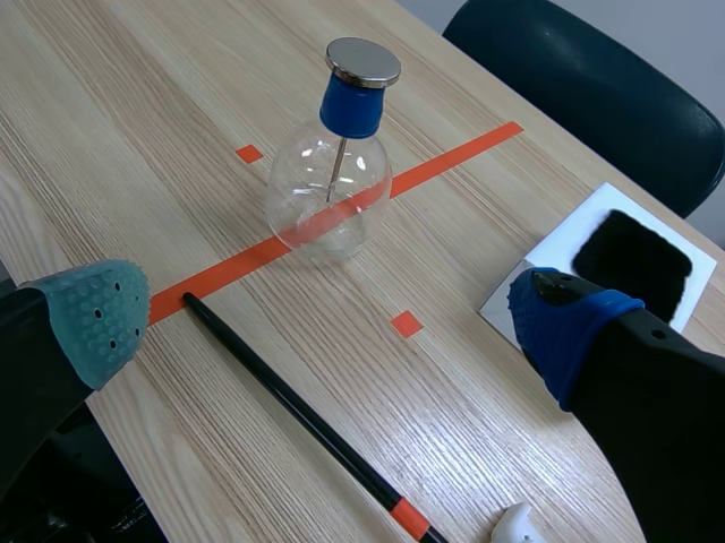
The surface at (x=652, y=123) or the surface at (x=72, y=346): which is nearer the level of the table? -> The surface at (x=652, y=123).
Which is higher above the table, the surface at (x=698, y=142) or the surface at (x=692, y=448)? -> The surface at (x=692, y=448).
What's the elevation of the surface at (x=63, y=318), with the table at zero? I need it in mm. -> 209 millimeters.
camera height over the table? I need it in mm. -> 297 millimeters.
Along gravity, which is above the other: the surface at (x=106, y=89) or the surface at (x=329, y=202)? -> The surface at (x=329, y=202).
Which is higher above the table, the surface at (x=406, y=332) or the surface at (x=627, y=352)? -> The surface at (x=627, y=352).
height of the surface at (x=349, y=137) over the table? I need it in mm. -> 111 millimeters.
